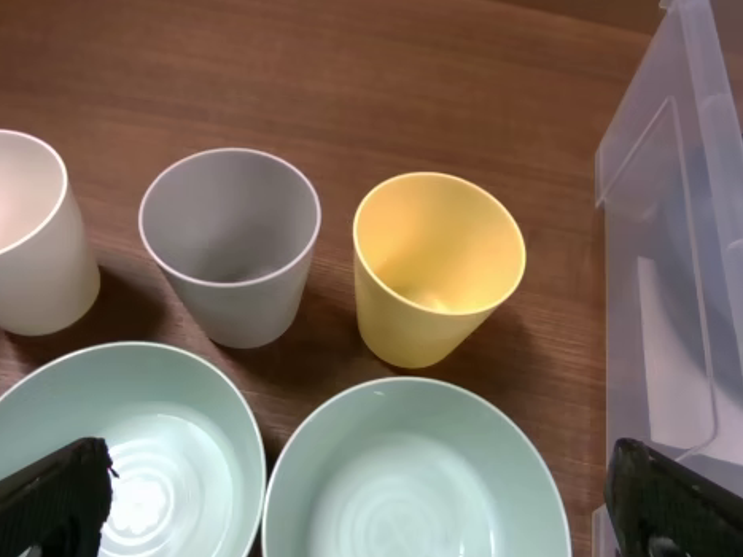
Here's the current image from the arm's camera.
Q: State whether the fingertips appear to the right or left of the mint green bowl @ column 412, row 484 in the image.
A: left
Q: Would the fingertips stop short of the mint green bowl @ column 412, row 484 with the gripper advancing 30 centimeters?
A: No.
